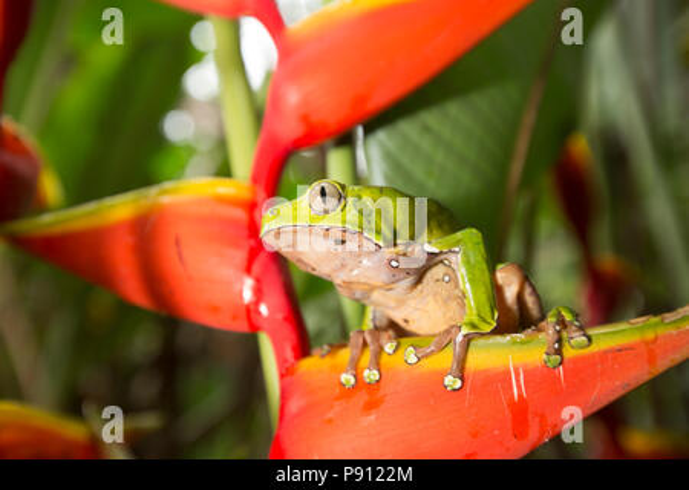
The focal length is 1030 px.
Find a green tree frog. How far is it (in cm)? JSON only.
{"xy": [411, 274], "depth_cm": 34.5}
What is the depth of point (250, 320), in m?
0.34
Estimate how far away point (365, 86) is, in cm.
31.5
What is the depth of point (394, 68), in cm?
31.5
